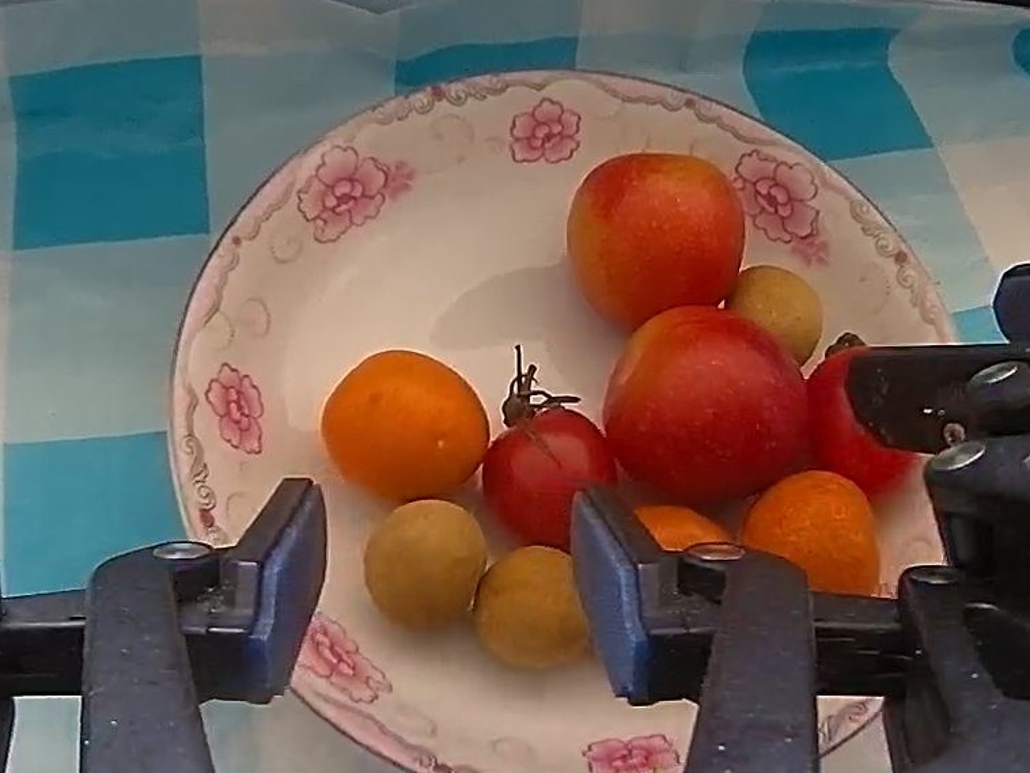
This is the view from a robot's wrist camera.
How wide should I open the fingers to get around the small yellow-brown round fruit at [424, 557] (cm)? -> Roughly 2.5 cm.
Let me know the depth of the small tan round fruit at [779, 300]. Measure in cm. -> Approximately 23.5 cm.
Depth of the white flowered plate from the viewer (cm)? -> Depth: 26.2 cm.
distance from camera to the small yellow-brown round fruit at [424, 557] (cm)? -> Estimated at 19.9 cm.
